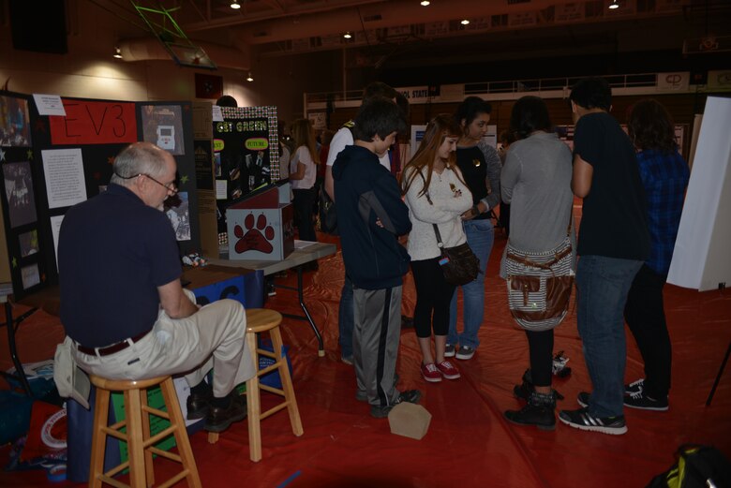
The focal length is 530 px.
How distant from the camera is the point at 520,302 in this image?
2.20m

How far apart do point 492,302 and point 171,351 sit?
3.03 m

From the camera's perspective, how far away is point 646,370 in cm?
248

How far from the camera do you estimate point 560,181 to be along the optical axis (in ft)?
6.91

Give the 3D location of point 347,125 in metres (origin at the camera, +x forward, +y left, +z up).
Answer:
(2.81, 0.10, 0.62)

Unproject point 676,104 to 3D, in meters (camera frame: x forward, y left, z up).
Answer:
(13.98, -8.15, 3.66)

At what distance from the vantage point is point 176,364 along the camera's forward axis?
1746 millimetres

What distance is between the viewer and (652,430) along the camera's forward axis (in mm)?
2283

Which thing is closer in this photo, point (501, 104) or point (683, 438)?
point (683, 438)

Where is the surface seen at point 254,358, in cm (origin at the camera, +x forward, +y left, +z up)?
(209, 44, -45)

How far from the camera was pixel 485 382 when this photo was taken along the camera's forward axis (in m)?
2.78

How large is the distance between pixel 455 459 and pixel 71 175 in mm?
2022

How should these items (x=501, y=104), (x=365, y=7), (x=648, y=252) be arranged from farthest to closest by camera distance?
(x=501, y=104)
(x=365, y=7)
(x=648, y=252)

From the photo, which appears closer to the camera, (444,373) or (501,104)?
(444,373)

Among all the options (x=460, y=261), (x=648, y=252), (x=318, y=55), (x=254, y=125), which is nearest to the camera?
(x=648, y=252)

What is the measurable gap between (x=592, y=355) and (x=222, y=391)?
4.86ft

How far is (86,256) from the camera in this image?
1575 mm

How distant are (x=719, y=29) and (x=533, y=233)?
48.8 ft

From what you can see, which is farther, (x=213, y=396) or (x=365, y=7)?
(x=365, y=7)

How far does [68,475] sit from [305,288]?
2816mm

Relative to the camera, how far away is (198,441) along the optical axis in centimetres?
227

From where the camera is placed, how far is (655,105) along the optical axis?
89.8 inches

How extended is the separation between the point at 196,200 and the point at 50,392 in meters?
1.11
